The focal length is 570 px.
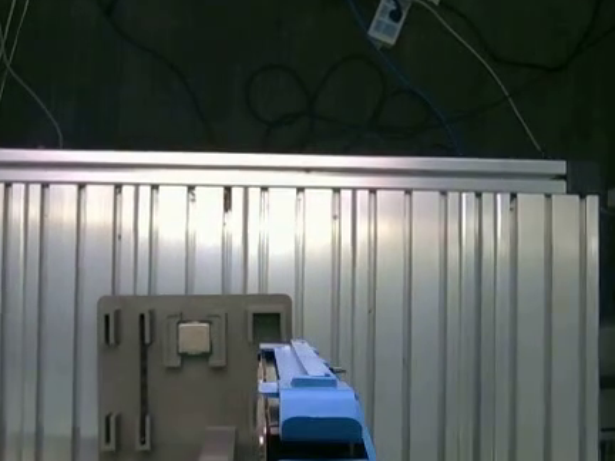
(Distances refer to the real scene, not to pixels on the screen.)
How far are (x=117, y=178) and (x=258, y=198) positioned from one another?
155 millimetres

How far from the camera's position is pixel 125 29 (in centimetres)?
147.7

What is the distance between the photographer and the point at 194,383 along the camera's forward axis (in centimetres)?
58.6

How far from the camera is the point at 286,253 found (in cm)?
62.0

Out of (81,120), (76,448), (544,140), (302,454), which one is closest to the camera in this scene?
(302,454)

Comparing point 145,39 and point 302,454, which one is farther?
point 145,39

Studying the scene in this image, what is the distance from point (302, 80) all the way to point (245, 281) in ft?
3.273

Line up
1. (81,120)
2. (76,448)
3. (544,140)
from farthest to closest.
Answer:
(544,140), (81,120), (76,448)

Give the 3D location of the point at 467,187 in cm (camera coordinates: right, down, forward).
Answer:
(17.8, -4.7, 64.7)

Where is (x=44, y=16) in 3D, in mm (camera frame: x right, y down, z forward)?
(-684, -558, 1465)

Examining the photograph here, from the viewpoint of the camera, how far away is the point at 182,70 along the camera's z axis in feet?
4.852

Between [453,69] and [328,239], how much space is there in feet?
3.534

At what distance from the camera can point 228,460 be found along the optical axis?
17.91 inches

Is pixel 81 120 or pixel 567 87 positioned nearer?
pixel 81 120

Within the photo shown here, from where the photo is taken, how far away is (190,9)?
1493 mm

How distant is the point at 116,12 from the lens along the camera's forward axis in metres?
1.478

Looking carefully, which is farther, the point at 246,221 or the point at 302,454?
the point at 246,221

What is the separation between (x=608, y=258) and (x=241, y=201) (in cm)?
127.8

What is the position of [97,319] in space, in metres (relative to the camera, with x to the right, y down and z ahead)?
(-0.227, 0.096, 0.591)

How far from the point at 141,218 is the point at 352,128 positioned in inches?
38.39

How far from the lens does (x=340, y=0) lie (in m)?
1.529

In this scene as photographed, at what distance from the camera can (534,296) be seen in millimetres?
641

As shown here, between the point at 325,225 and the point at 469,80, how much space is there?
107.6 centimetres
